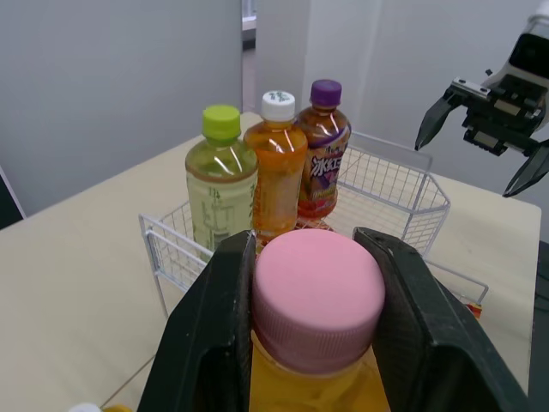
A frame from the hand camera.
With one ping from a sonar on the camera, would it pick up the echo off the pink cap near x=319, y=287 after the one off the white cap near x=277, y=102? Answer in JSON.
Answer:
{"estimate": "no"}
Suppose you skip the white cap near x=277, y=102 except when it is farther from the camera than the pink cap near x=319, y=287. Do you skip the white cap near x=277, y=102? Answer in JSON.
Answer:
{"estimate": "no"}
